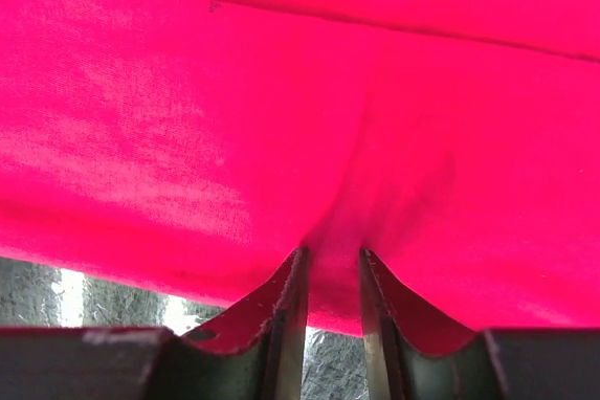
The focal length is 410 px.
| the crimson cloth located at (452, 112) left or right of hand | right |
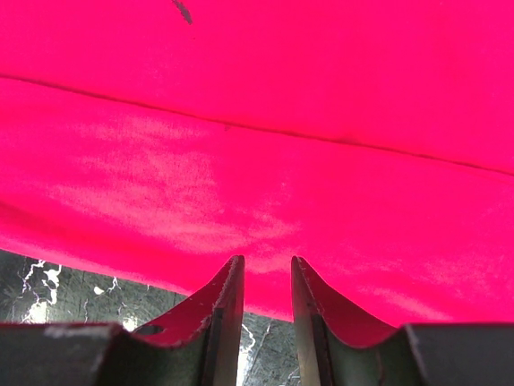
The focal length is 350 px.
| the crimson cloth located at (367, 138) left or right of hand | right |
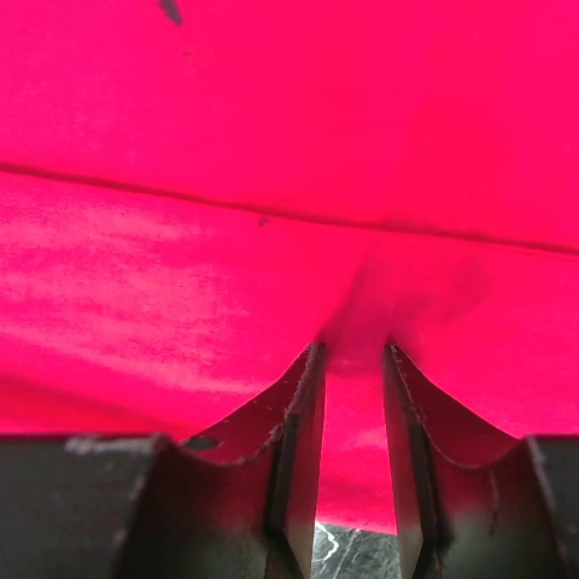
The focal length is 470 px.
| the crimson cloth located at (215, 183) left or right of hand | left |
